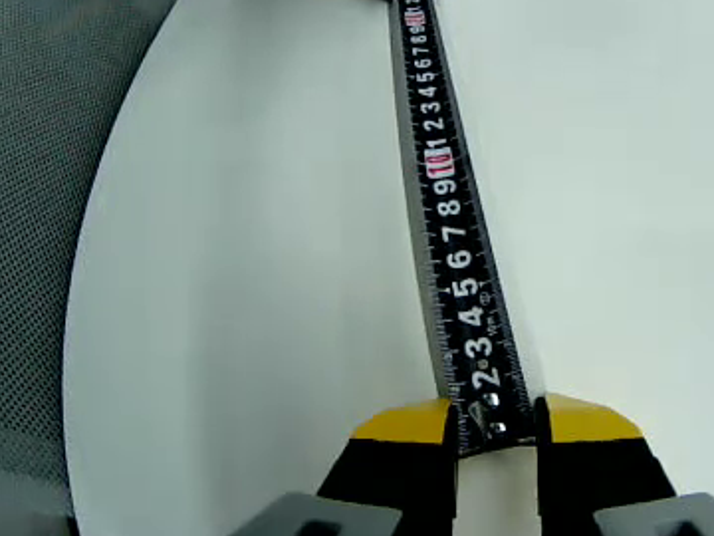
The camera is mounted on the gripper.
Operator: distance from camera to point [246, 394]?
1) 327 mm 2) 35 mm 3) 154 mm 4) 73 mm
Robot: 3
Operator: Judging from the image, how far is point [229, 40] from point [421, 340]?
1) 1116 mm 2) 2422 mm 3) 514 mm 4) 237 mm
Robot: 4
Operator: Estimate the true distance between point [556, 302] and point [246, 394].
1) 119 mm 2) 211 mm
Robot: 1
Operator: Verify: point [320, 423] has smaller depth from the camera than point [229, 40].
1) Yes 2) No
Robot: 1
